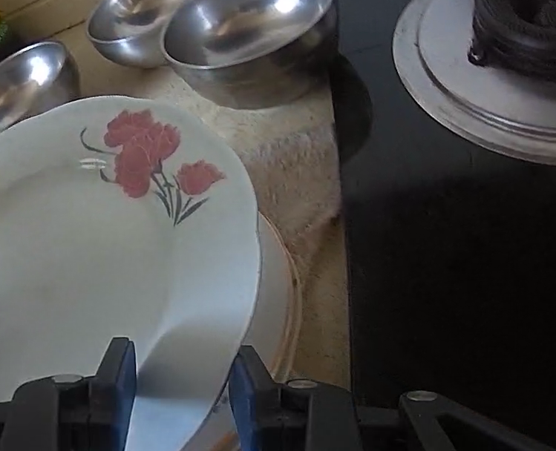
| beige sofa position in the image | beige sofa not visible |
| black hob in frame | yes |
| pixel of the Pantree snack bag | not in this picture |
